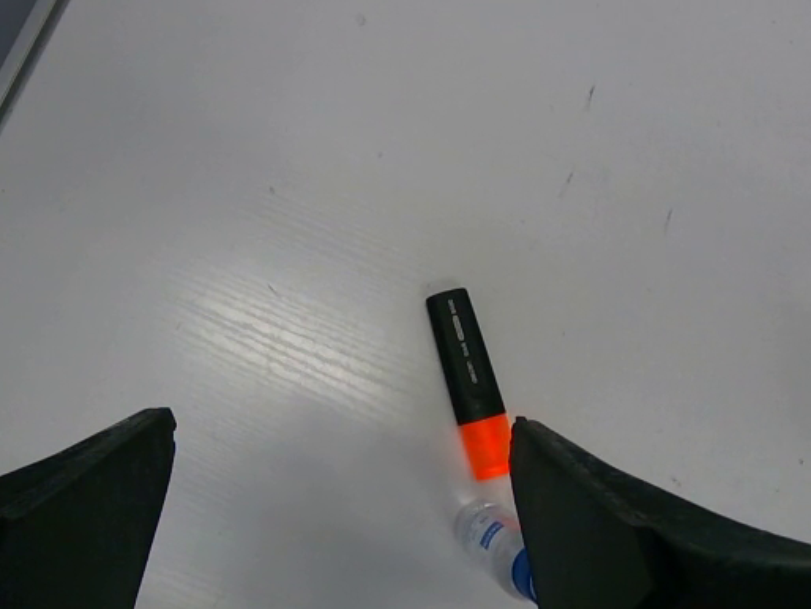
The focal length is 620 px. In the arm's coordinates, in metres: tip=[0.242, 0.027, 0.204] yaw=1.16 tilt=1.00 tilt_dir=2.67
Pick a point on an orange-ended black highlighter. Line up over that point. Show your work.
Orange-ended black highlighter: pixel (477, 399)
Going straight down, the gripper lands at: (321, 429)
Error right in the image ≈ 0.082 m
Error up in the image ≈ 0.016 m
Image right, in the arm's axes = (cos(yaw), sin(yaw)) = (cos(1.16), sin(1.16)) = (0.399, 0.917)
Image up, in the arm's axes = (-sin(yaw), cos(yaw)) = (-0.917, 0.399)
Move = error right × image right + error up × image up = 0.082 × (0.399, 0.917) + 0.016 × (-0.917, 0.399) = (0.018, 0.082) m
Goal = tip + move = (0.242, 0.027) + (0.018, 0.082) = (0.260, 0.109) m
Length of the move = √(0.018² + 0.082²) = 0.084 m
Lined up already (within 0.02 m)? 0.084 ≥ 0.02, so no
